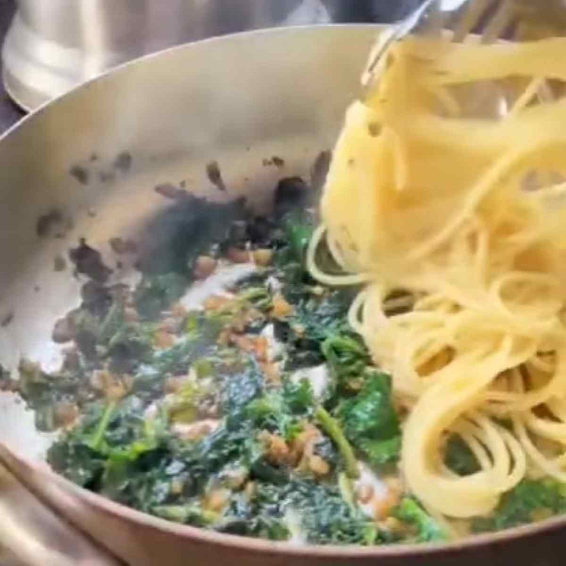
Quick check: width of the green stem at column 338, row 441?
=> 0.2 in
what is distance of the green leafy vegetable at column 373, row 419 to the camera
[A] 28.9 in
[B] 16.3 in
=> [A] 28.9 in
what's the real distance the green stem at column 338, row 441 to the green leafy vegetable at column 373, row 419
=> 0.6 in
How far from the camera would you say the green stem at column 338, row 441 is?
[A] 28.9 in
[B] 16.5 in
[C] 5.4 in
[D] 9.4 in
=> [A] 28.9 in
